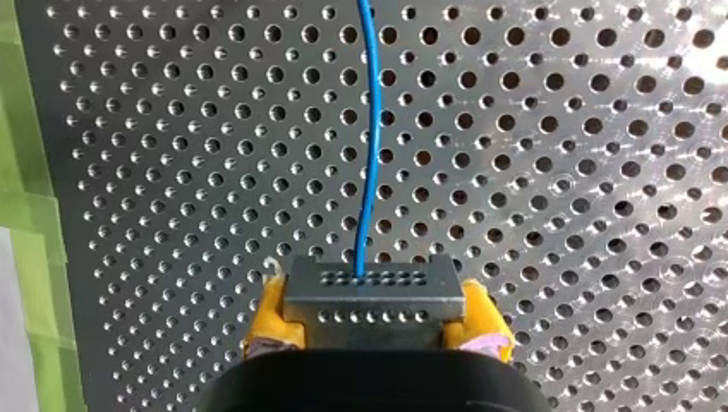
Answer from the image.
Input: How far is it from the surface at x=531, y=96 over to the connector at x=370, y=297?
Output: Somewhere around 0.173 m.
Input: please estimate depth for the connector at x=370, y=297
Output: It's roughly 0.119 m from the lens.
Input: Range to the surface at x=275, y=242?
Output: Around 0.307 m.
Input: Compared with the surface at x=531, y=96, is the surface at x=562, y=390 farther from the camera?
Output: Yes.
Input: What distance is the surface at x=100, y=145 from the camera at?
Output: The depth is 0.310 m.
Input: For this image, determine the depth of the surface at x=394, y=145.
Output: Maybe 0.272 m.
